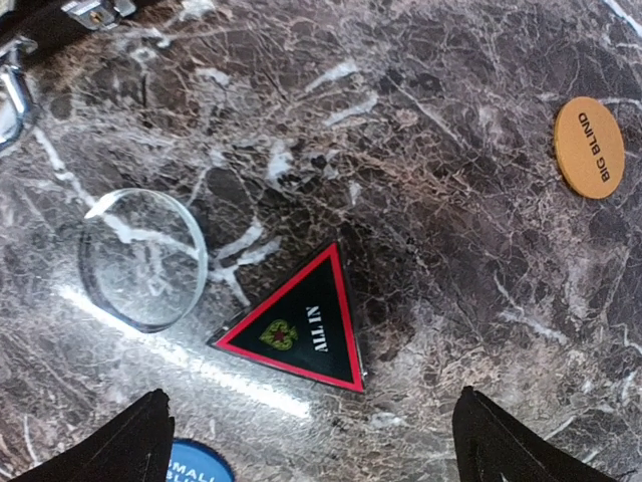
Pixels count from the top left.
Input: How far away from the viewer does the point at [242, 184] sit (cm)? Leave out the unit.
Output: 13.0
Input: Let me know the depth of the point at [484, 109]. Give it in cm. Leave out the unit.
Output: 12.5
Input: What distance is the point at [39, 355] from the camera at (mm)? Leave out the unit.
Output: 142
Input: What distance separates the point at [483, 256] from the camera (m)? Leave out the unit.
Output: 0.131
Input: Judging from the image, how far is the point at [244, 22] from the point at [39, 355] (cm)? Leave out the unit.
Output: 19.8
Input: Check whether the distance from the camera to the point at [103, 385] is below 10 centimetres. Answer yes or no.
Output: No
